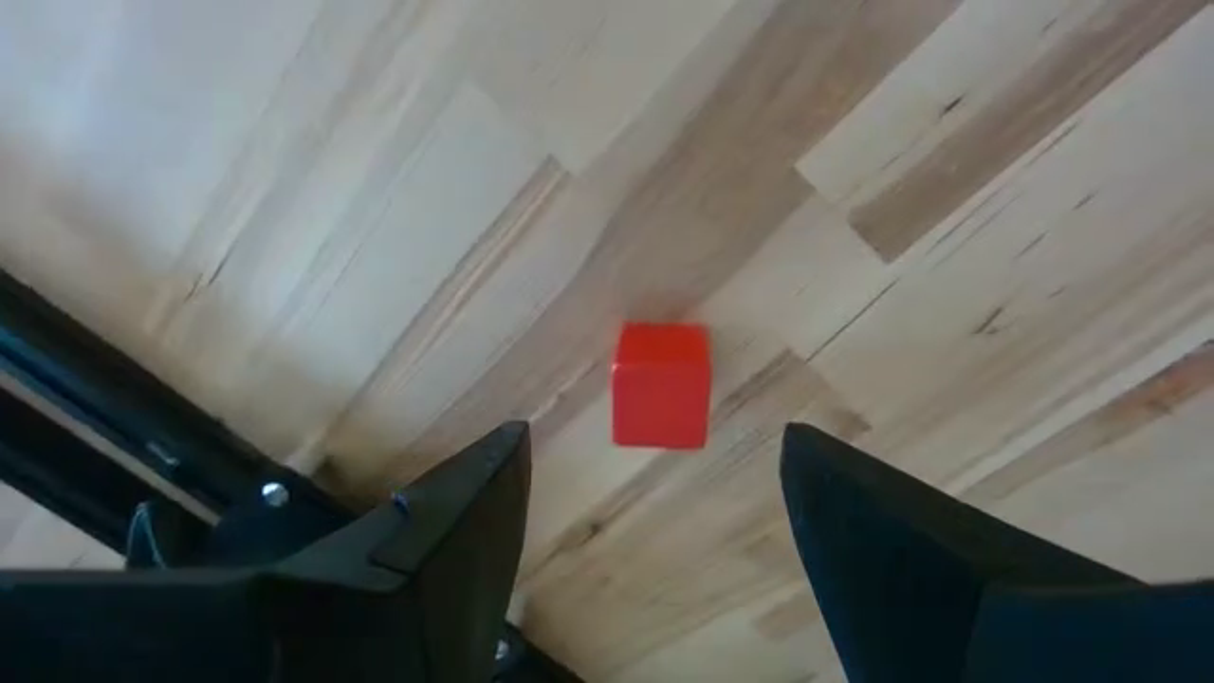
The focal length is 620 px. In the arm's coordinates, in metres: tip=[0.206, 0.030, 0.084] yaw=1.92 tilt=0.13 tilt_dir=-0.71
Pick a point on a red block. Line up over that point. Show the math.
Red block: pixel (662, 386)
Spot straight below the gripper: (677, 292)
Gap right in the image ≈ -0.003 m
Gap up in the image ≈ -0.021 m
Image right, in the arm's axes = (cos(yaw), sin(yaw)) = (cos(1.92), sin(1.92)) = (-0.342, 0.940)
Image up, in the arm's axes = (-sin(yaw), cos(yaw)) = (-0.940, -0.342)
Move = gap right × image right + gap up × image up = -0.003 × (-0.342, 0.940) + (-0.021) × (-0.940, -0.342) = (0.021, 0.004) m
Goal = tip + move = (0.206, 0.030) + (0.021, 0.004) = (0.227, 0.034) m
Distance to move = √(0.021² + 0.004²) = 0.021 m
Lined up before the move (within 0.02 m)? 0.021 ≥ 0.02, so no
